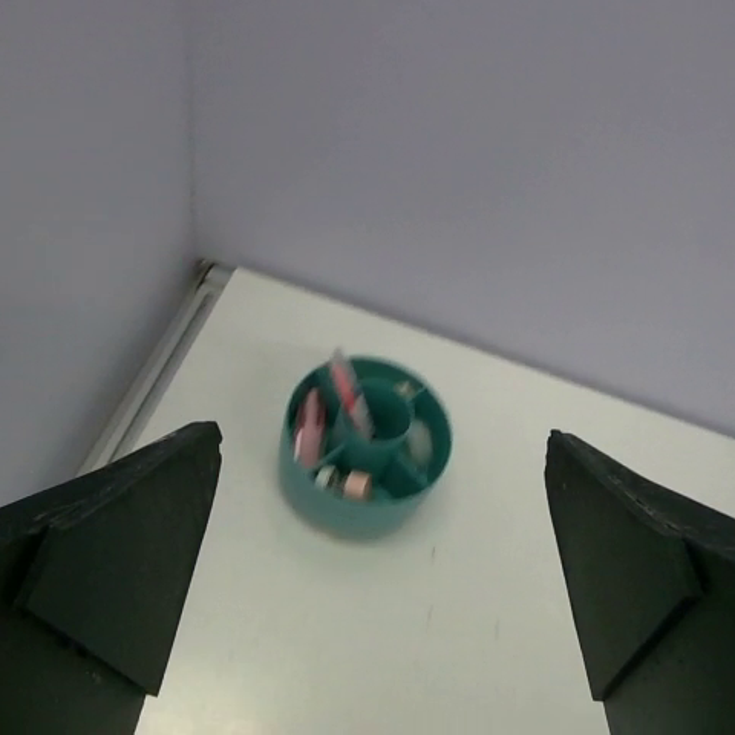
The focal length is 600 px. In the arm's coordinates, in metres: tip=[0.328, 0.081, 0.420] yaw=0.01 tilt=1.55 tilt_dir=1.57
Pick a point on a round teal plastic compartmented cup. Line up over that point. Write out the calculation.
Round teal plastic compartmented cup: pixel (400, 398)
Spot straight below the gripper: (258, 710)
Error right in the picture ≈ 0.079 m
Error up in the picture ≈ 0.227 m
Picture right, in the arm's axes = (cos(yaw), sin(yaw)) = (cos(0.01), sin(0.01)) = (1.000, 0.010)
Picture up, in the arm's axes = (-sin(yaw), cos(yaw)) = (-0.010, 1.000)
Move = error right × picture right + error up × picture up = 0.079 × (1.000, 0.010) + 0.227 × (-0.010, 1.000) = (0.077, 0.228) m
Goal = tip + move = (0.328, 0.081) + (0.077, 0.228) = (0.405, 0.309) m
Length of the move = √(0.077² + 0.228²) = 0.241 m
Lined up before the move (within 0.02 m)? 0.241 ≥ 0.02, so no
